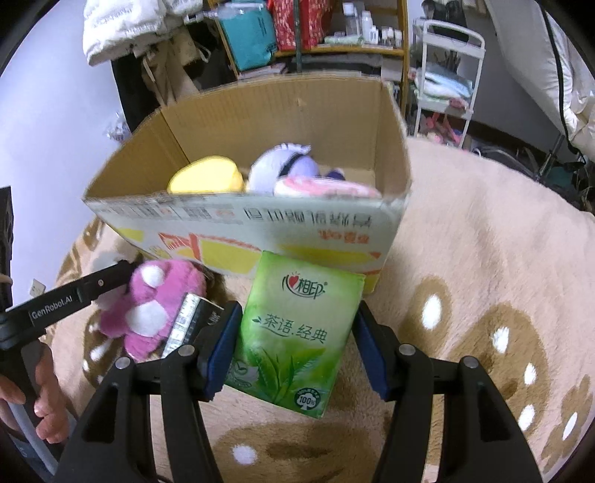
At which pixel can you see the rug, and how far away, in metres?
(483, 242), 0.170 metres

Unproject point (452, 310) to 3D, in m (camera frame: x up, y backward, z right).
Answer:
(-0.053, -0.153, 0.128)

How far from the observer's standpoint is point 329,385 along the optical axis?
0.296 ft

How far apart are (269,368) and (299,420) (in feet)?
0.284

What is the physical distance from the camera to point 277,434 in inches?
5.19

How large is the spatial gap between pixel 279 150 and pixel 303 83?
68 millimetres

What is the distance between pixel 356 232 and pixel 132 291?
171 mm

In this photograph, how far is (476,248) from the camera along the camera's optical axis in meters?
0.170

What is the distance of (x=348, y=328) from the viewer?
0.098 metres

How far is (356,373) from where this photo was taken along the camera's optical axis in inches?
5.77

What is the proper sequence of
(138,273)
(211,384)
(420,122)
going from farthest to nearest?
(420,122) > (138,273) > (211,384)

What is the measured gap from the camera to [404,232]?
0.195 meters

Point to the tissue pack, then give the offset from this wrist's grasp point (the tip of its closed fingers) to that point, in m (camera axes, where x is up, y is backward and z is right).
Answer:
(294, 331), offset (-0.001, 0.032, -0.002)

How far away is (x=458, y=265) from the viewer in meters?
0.169

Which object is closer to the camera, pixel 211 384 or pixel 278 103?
pixel 211 384

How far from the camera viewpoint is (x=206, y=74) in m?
0.775

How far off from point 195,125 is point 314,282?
228mm

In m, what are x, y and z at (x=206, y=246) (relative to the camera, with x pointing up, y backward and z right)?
(0.000, -0.151, -0.062)

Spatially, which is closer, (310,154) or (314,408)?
(314,408)
